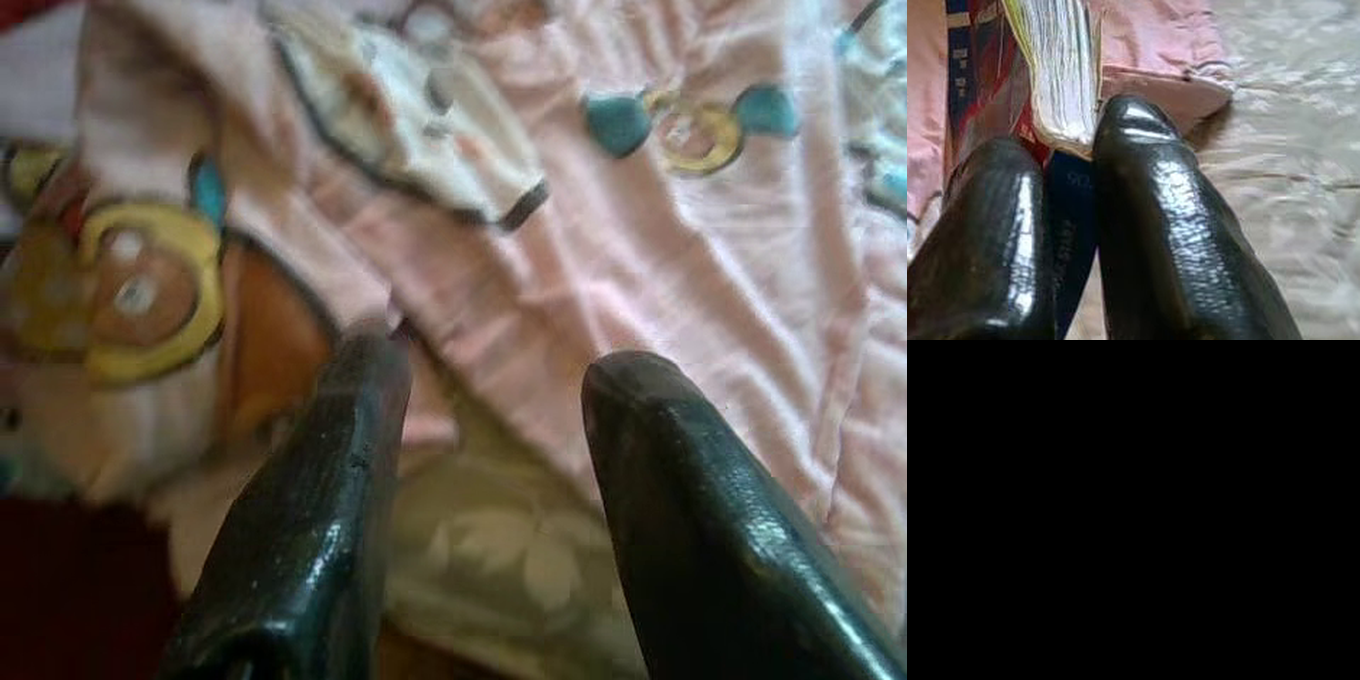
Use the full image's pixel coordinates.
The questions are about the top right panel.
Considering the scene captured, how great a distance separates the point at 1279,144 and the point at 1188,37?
268 mm

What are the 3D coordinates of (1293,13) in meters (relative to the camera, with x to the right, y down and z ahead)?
(0.262, -0.258, 1.026)

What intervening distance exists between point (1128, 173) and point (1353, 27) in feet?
3.268

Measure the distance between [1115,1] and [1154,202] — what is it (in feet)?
3.245

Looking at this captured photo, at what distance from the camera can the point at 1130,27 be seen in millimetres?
936

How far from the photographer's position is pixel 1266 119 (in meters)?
0.774

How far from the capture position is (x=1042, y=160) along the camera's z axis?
84 mm

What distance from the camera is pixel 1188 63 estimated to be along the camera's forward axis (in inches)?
33.51

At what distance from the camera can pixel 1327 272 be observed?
55.8 centimetres

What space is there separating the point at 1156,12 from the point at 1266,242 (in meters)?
0.525

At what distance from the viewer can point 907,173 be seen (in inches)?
21.53

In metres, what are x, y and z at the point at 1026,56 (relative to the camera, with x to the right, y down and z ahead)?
(-0.021, -0.021, 0.109)

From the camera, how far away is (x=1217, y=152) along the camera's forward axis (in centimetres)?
71.2

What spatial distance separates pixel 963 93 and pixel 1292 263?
46.9 cm

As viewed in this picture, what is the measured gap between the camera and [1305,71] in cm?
87.1

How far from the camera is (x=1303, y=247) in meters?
0.583

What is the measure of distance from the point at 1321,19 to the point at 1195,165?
39.68 inches

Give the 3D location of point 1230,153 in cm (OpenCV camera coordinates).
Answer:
(11.2, -1.8, 71.0)
